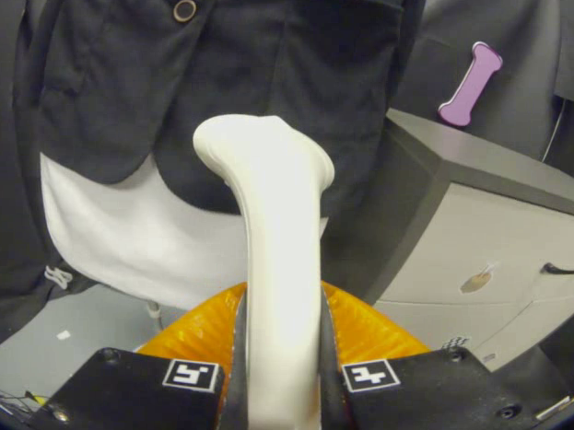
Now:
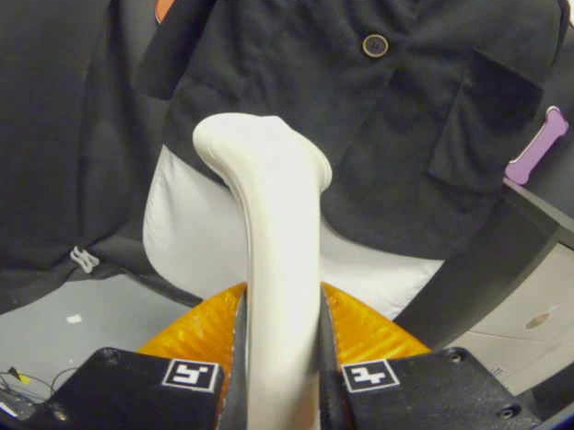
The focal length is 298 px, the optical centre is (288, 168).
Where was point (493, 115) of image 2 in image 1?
[332, 48]
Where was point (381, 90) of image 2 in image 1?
[190, 49]
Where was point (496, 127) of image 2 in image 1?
[340, 61]
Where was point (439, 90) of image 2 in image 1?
[259, 36]
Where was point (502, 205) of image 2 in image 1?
[389, 147]
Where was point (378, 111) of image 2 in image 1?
[195, 73]
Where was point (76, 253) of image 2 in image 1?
[49, 272]
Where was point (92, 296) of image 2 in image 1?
[74, 311]
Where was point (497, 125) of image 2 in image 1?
[342, 59]
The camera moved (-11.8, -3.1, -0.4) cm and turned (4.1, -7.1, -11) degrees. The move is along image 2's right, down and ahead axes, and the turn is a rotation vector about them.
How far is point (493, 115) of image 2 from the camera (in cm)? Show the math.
In image 1: (332, 48)
Lens distortion: too large to triangulate
Depth: about 25.1 cm
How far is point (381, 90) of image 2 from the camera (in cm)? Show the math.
In image 1: (190, 49)
Lens distortion: too large to triangulate
Depth: about 25.6 cm
